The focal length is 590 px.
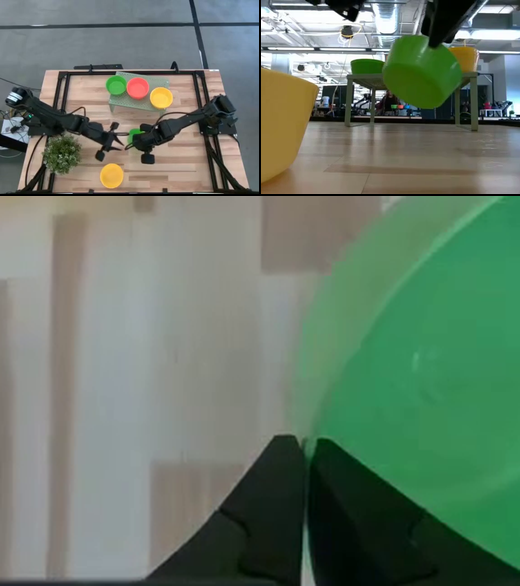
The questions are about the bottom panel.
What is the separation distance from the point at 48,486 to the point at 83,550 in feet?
0.096

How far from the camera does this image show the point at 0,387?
242mm

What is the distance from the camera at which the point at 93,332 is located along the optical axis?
237mm

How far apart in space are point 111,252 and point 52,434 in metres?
0.078

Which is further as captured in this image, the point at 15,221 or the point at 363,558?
the point at 15,221

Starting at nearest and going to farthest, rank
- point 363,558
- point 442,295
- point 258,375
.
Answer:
point 363,558 → point 442,295 → point 258,375

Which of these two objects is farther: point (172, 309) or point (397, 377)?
point (172, 309)

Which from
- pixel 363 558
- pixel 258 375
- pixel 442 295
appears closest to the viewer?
pixel 363 558

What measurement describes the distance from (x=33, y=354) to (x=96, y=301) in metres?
0.034

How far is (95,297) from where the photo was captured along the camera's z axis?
237 mm

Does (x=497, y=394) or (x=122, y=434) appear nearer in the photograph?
(x=497, y=394)

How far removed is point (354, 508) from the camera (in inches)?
3.04

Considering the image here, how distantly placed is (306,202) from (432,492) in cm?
12.5

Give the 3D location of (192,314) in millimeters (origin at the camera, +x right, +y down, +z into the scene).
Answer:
(-27, -30, 232)

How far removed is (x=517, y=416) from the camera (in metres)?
0.156

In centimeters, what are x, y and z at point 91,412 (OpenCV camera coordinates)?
(-6.8, 0.9, 23.7)

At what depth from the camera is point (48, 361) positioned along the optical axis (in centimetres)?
23.9

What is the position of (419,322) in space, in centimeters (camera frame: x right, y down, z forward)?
(3.8, -1.6, 14.0)

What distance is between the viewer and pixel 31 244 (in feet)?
0.788

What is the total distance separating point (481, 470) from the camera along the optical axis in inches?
6.25

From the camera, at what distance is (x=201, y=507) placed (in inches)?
9.08

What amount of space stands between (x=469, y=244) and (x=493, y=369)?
0.111 feet

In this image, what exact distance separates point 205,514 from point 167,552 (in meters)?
0.021
